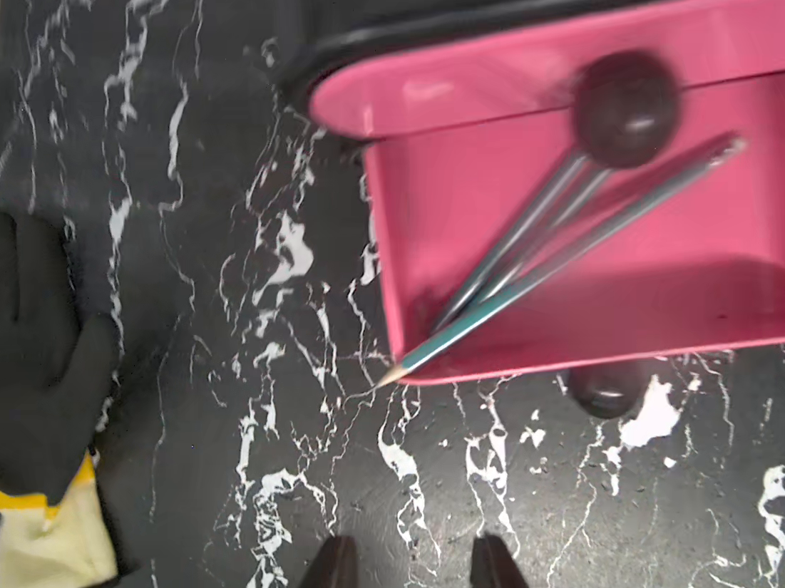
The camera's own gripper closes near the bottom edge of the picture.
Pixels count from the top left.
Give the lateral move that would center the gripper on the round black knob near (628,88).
right 0.058 m
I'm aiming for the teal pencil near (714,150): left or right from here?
right
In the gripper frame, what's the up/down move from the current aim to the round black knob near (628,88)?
up 0.075 m
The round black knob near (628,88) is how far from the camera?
approx. 0.130 m
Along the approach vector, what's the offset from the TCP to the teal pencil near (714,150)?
approx. 0.142 m
